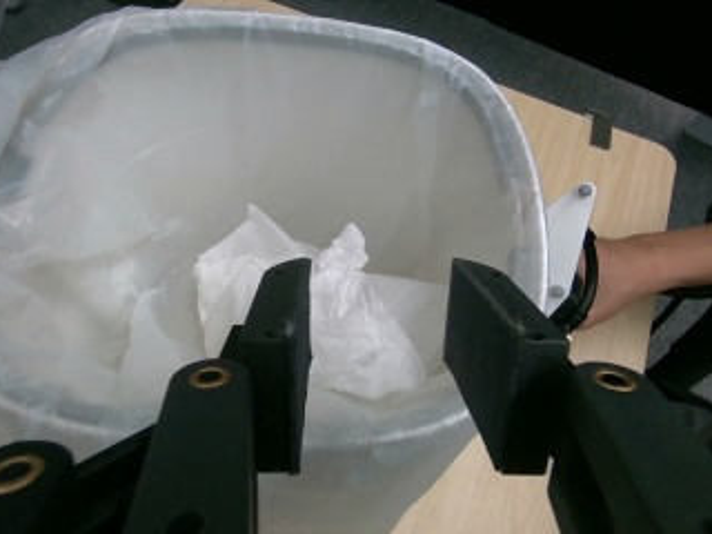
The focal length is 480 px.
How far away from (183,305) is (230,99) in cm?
11.4

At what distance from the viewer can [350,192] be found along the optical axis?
0.273m

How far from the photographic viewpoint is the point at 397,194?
0.882 feet

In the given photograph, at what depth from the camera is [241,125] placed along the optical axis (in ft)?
0.823

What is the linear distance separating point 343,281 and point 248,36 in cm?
12.1

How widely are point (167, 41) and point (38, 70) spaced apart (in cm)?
5.6

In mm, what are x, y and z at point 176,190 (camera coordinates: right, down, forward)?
(-99, -42, 263)

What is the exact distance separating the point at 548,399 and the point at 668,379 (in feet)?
2.292

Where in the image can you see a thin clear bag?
(1, 223)

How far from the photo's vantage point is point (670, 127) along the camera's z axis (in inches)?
58.02

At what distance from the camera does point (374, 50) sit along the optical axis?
21.8 cm

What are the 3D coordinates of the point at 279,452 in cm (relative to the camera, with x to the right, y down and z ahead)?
(-1.3, 3.1, 8.0)

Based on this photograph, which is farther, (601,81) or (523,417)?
(601,81)

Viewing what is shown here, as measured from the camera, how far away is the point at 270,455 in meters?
0.080

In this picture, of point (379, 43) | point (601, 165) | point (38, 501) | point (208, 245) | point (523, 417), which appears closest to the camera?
point (38, 501)

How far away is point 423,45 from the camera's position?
215 mm

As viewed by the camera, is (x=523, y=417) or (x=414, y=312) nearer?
(x=523, y=417)

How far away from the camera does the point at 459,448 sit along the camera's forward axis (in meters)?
0.150
